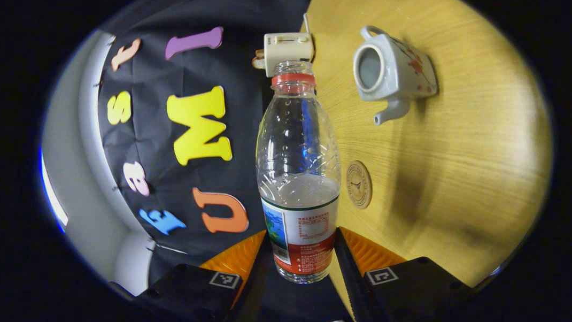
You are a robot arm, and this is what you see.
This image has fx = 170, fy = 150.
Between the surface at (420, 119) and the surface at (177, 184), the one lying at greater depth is the surface at (177, 184).
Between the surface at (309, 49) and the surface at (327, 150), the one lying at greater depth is the surface at (309, 49).
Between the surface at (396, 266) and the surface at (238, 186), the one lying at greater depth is the surface at (238, 186).
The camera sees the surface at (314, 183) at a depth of 96 mm.
